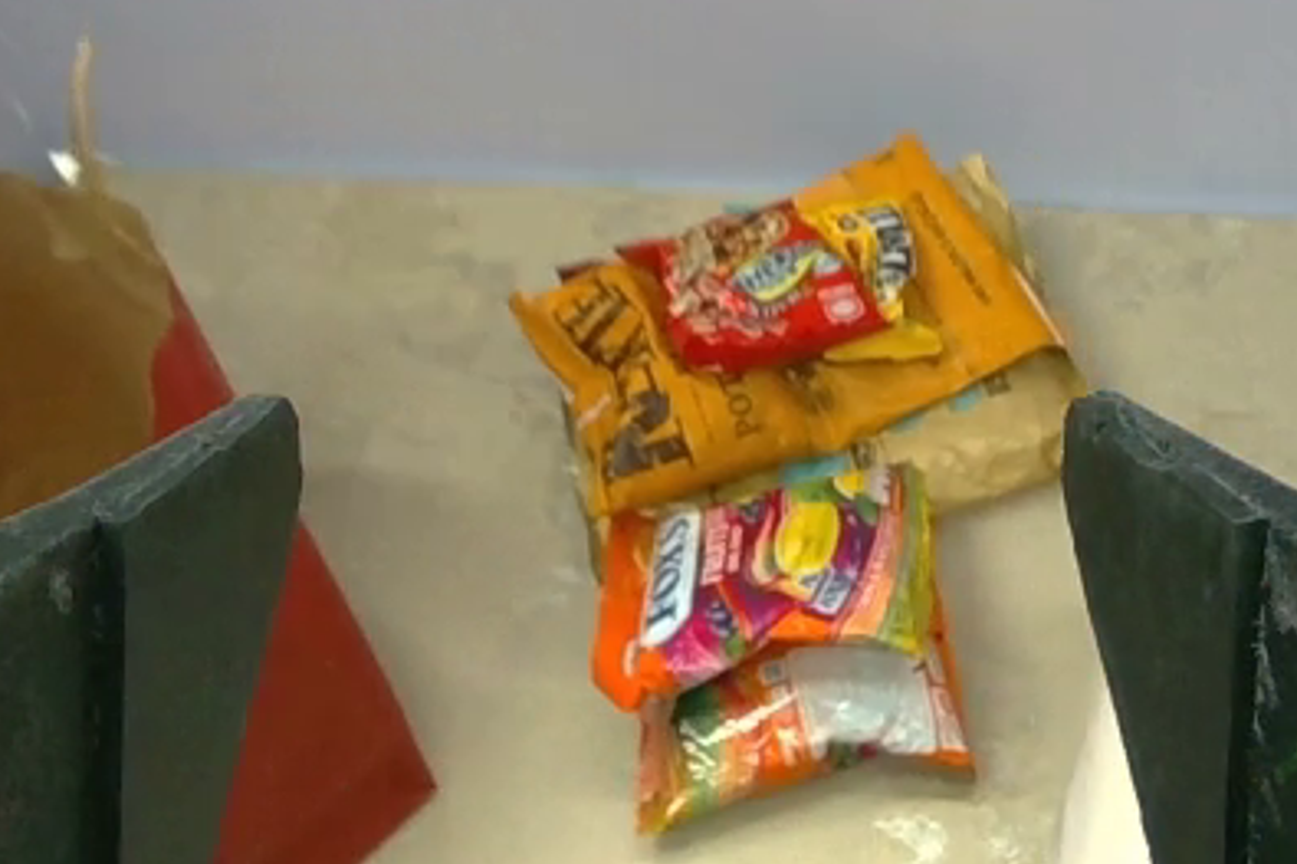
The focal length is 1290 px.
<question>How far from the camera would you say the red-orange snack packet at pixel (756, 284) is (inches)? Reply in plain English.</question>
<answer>The red-orange snack packet at pixel (756, 284) has a depth from the camera of 27.8 in.</answer>
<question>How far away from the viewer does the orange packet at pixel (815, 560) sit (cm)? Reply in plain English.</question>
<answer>The orange packet at pixel (815, 560) has a depth from the camera of 60.0 cm.</answer>
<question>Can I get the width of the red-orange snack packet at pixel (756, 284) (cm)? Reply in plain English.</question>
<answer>From the image, the width of the red-orange snack packet at pixel (756, 284) is estimated at 10.5 cm.</answer>
